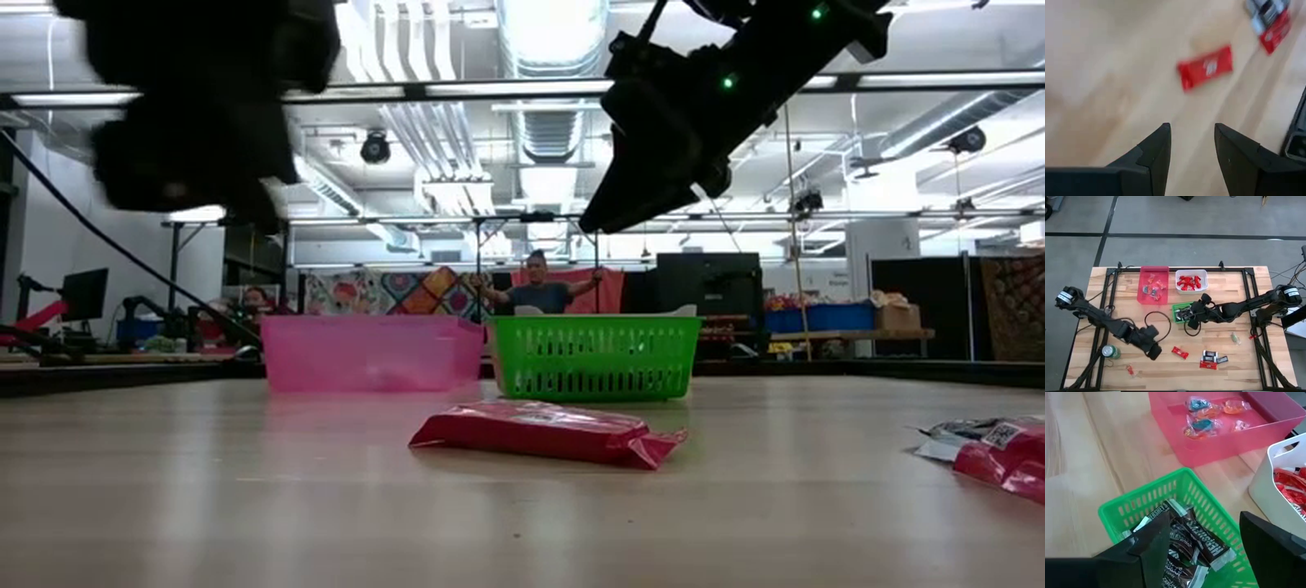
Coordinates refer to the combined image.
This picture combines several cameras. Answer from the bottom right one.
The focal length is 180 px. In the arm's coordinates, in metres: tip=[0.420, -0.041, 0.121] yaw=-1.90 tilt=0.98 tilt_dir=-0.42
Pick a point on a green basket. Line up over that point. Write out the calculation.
Green basket: at (1127, 511)
Spot straight below the gripper: (1191, 562)
Offset right in the picture ~ -0.074 m
Offset up in the picture ~ 0.050 m
Picture right, in the arm's axes = (cos(yaw), sin(yaw)) = (cos(-1.90), sin(-1.90)) = (-0.323, -0.946)
Picture up, in the arm's axes = (-sin(yaw), cos(yaw)) = (0.946, -0.323)
Move = offset right * picture right + offset up * picture up = -0.074 * (-0.323, -0.946) + 0.050 * (0.946, -0.323) = (0.071, 0.054) m
New position = tip + move = (0.420, -0.041) + (0.071, 0.054) = (0.491, 0.013) m
Length of the move = sqrt(0.071**2 + 0.054**2) = 0.089 m
Lined up already (within 0.02 m)? 0.089 >= 0.02, so no
